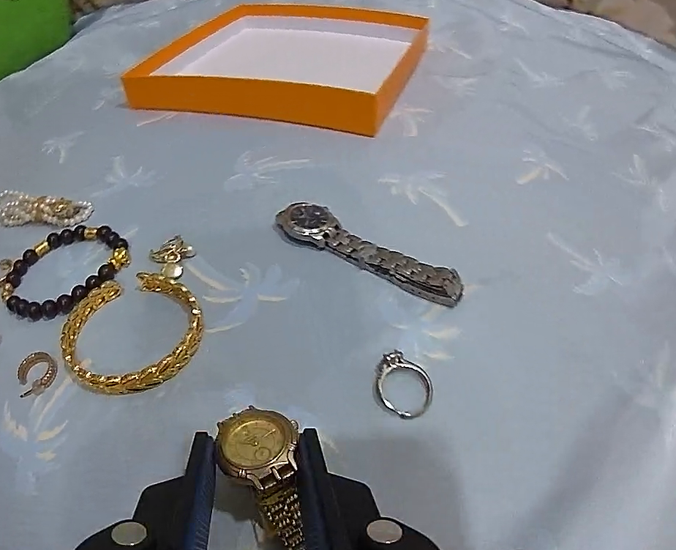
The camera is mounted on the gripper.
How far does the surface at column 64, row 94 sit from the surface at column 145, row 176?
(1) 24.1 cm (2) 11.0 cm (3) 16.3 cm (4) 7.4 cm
(1)

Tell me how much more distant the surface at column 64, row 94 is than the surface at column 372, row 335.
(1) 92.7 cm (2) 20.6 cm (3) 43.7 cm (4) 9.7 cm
(2)

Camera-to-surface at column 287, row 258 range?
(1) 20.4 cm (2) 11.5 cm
(1)

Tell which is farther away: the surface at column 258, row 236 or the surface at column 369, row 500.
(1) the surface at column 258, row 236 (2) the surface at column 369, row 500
(1)

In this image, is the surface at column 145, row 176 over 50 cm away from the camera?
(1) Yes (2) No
(2)

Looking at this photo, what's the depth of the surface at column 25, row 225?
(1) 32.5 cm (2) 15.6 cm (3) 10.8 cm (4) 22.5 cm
(4)

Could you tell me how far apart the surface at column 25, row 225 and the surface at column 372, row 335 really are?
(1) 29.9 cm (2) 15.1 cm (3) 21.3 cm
(3)

